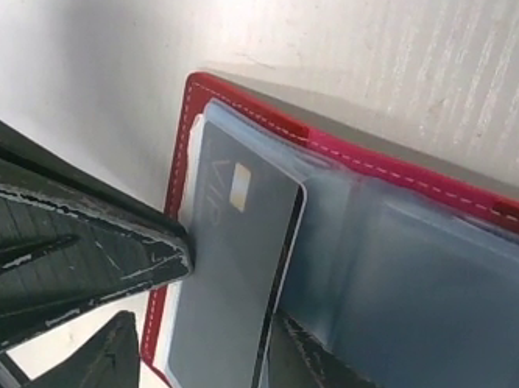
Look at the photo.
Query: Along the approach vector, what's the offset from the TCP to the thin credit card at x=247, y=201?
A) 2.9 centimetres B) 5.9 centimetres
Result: A)
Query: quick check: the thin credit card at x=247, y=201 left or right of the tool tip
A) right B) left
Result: A)
